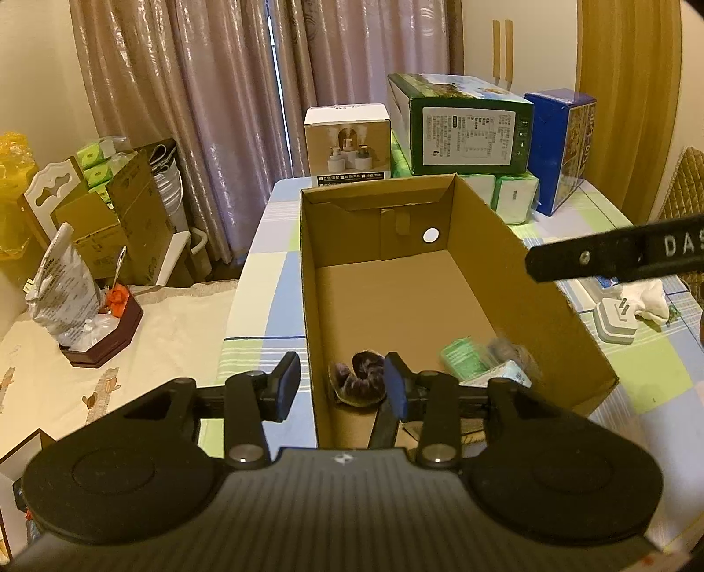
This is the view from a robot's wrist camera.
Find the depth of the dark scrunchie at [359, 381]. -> 0.293m.
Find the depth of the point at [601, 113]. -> 0.567m.
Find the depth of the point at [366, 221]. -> 0.437m.
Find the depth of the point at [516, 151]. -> 0.443m.
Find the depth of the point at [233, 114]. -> 1.329m.
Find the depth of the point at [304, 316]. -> 0.241m.
